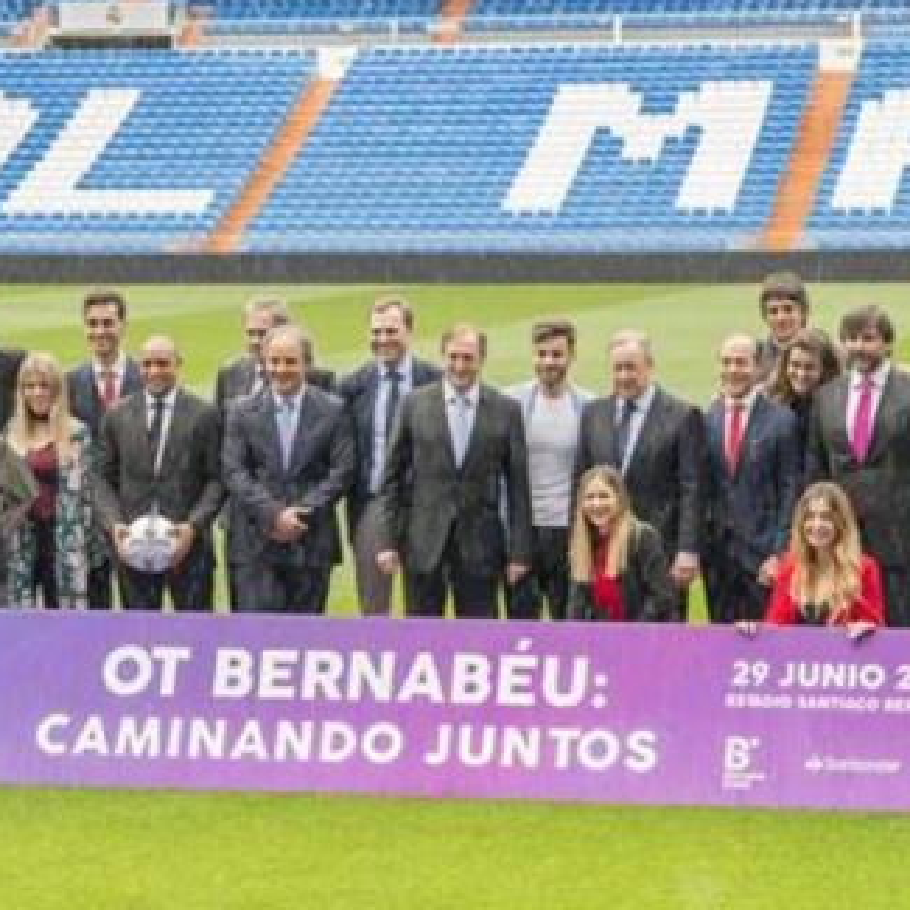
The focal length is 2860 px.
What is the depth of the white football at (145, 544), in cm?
1296.1
